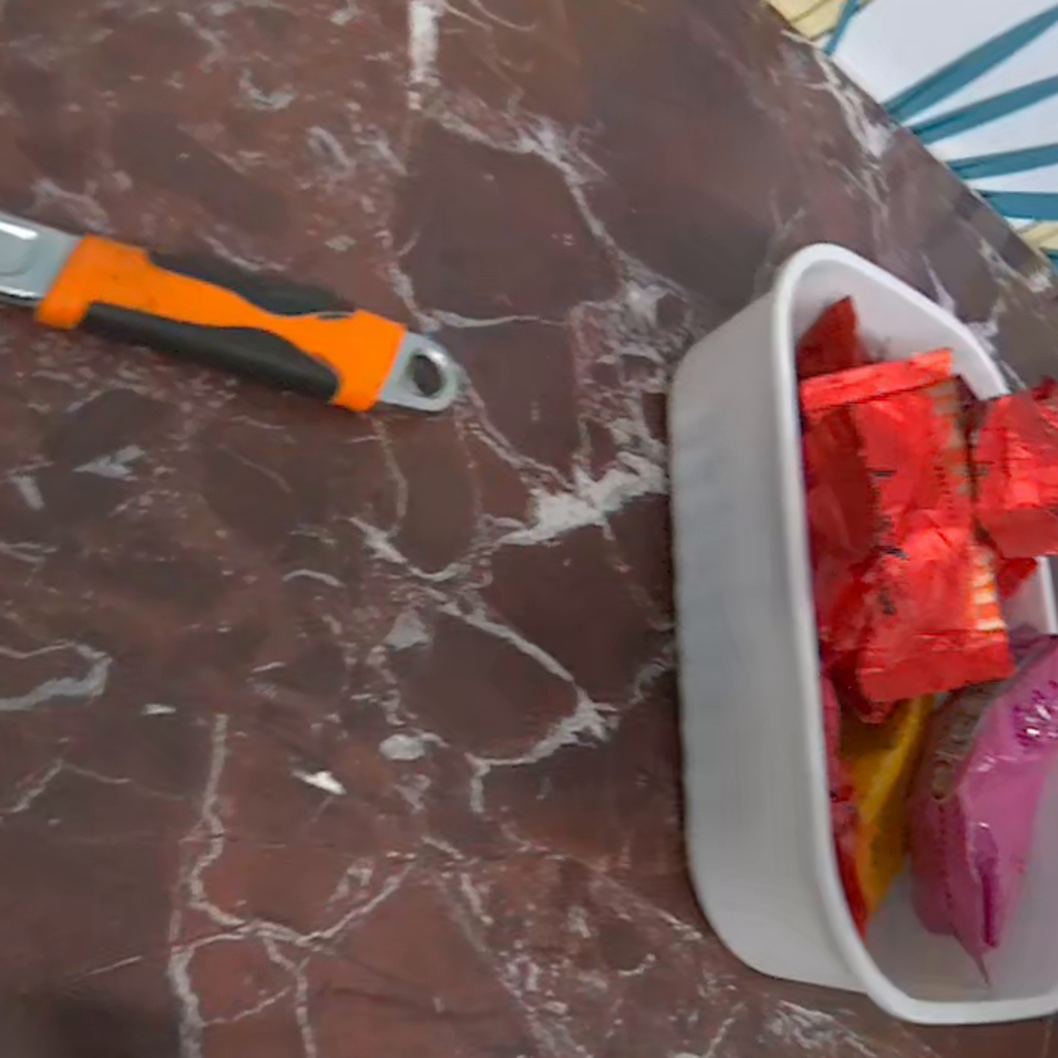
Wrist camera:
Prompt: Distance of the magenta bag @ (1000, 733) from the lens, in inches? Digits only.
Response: 14.0

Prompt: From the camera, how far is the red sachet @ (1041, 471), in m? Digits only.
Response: 0.353

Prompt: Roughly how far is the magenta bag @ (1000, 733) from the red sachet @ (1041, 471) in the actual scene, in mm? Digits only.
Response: 86

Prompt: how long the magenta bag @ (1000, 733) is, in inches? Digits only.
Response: 4.0

